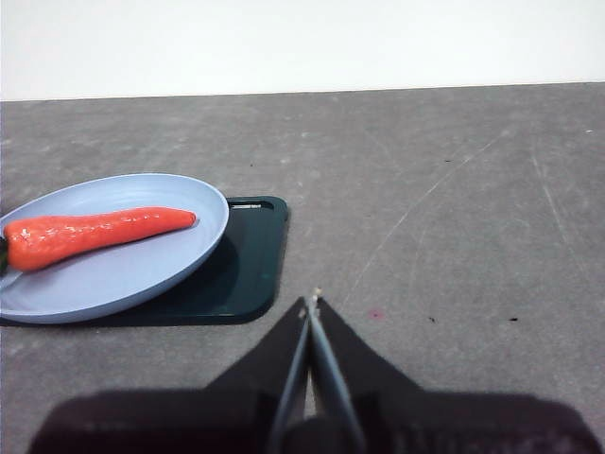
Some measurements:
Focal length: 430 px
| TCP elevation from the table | 0.12 m |
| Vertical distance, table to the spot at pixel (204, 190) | 0.03 m |
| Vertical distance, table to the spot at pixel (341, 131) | 0.00 m |
